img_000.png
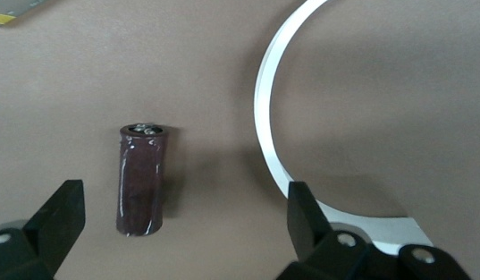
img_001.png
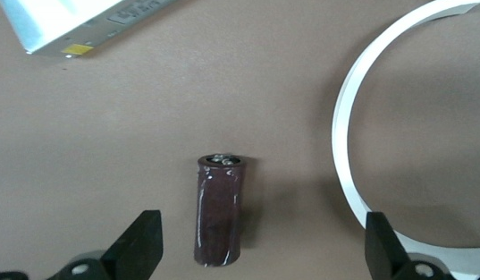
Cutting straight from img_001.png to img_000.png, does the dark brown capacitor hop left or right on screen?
Left.

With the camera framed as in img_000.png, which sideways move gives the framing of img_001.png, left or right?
Left.

